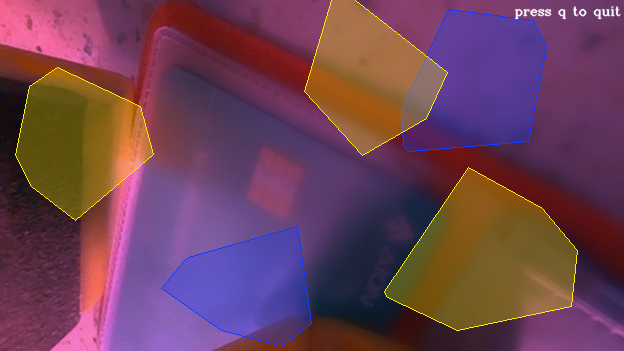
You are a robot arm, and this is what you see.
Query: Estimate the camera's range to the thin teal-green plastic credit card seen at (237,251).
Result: About 0.095 m.
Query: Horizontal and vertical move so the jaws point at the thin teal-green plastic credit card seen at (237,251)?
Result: Move 0.014 m to the left and 0.013 m up.
